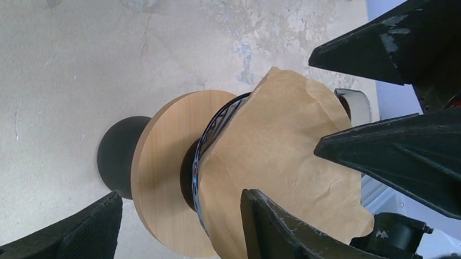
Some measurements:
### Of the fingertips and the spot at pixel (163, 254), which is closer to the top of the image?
The fingertips.

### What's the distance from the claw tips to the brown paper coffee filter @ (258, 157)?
Around 3.9 cm.

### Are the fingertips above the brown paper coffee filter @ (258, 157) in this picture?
No.

